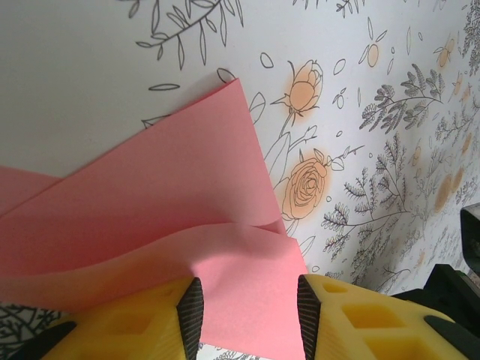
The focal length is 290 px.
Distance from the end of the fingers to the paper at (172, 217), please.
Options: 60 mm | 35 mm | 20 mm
35 mm
